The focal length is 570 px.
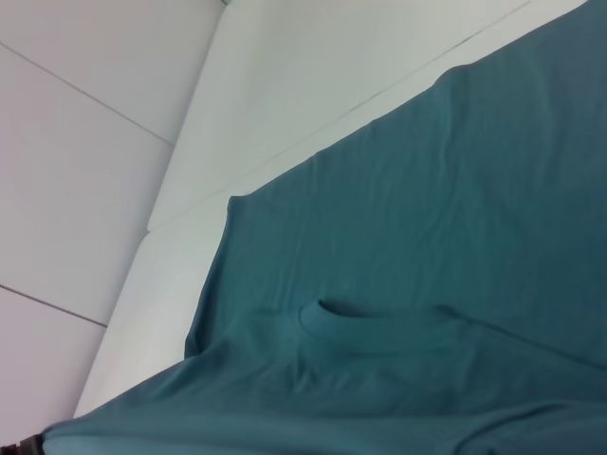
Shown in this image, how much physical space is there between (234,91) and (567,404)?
2.692ft

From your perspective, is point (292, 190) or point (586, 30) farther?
point (292, 190)

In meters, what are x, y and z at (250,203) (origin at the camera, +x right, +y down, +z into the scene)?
(-0.075, -0.034, 0.736)

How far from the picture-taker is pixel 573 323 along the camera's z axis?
320 millimetres

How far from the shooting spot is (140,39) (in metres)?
1.165

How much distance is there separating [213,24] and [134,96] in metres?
0.286

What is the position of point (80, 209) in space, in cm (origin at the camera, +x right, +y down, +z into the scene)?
(-39.7, -3.4, 100.6)

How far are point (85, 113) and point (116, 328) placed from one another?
0.403 m

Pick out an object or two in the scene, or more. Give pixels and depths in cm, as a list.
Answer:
- small raised pleat [327,318]: 48.1 cm

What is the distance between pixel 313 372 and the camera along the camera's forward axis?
1.542ft

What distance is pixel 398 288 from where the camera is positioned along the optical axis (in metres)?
0.433

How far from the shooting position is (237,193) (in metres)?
0.795

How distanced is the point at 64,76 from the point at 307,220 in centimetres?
67.9

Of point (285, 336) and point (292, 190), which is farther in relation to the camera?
point (292, 190)

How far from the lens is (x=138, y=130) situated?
1.116m

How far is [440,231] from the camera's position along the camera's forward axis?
42.9 cm

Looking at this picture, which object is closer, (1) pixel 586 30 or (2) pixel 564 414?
(2) pixel 564 414

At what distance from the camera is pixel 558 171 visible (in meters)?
0.375
